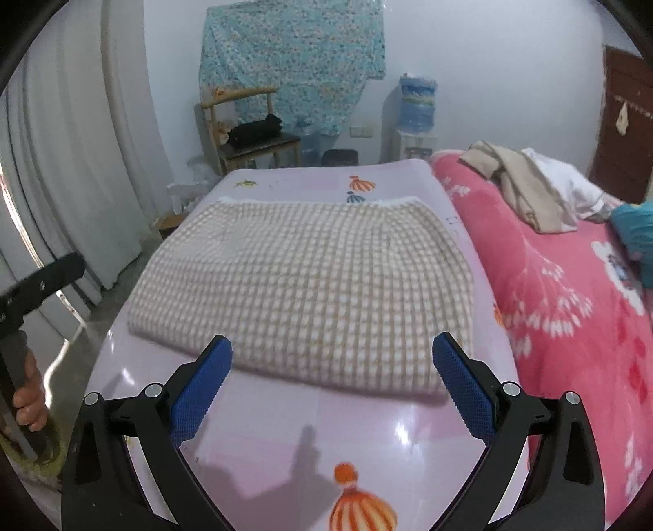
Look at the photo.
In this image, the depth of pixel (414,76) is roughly 47.2 in.
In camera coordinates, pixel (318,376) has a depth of 9.0 in.
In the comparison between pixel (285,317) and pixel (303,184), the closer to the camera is pixel (285,317).
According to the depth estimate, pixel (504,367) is 8.9 in from the camera.
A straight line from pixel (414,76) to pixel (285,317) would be 66.5 in long.
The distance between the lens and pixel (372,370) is 8.5 in.
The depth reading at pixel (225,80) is 51.7 in.
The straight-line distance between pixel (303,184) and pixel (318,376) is 18.7 in.
